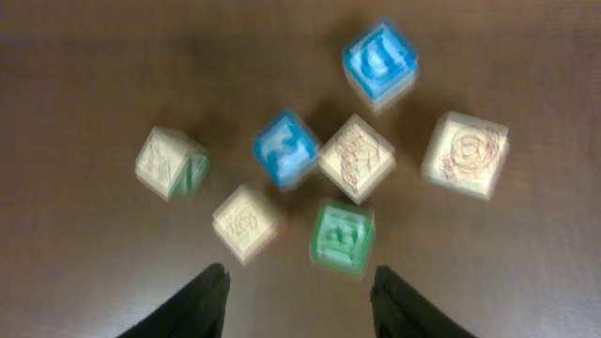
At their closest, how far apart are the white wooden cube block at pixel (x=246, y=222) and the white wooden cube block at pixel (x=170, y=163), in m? 0.032 m
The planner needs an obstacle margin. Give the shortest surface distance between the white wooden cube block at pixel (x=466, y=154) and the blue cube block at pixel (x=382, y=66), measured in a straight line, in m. 0.026 m
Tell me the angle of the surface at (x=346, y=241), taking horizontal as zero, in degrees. 2°
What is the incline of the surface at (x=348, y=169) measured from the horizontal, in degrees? 3°
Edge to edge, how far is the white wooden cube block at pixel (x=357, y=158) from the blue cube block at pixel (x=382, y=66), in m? 0.011 m
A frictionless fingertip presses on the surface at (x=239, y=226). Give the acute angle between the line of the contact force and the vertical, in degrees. 4°
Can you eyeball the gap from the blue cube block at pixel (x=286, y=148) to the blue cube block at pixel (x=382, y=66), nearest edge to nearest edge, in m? 0.035 m
